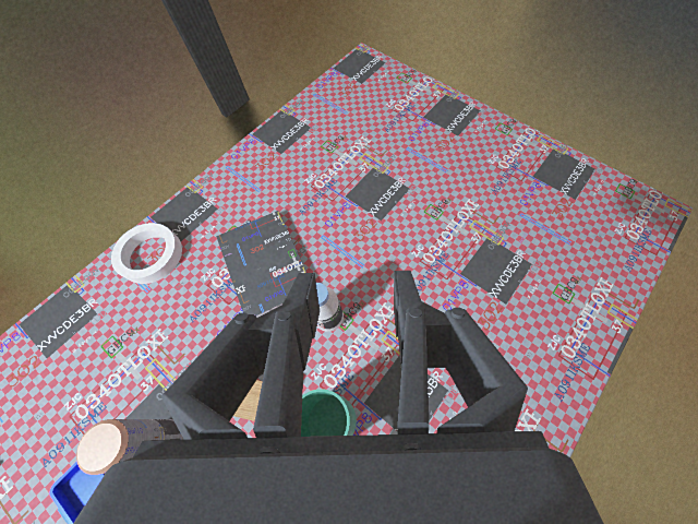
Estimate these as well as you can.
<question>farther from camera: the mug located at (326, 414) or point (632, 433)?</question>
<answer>Point (632, 433).</answer>
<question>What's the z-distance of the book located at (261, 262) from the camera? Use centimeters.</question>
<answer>59.6 cm.</answer>
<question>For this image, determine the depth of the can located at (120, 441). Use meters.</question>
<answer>0.388 m.</answer>
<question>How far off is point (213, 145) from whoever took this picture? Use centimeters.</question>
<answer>159.9 cm.</answer>
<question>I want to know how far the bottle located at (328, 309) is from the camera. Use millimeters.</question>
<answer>473 mm.</answer>
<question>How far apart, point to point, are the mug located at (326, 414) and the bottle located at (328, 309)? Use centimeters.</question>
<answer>15.6 cm.</answer>
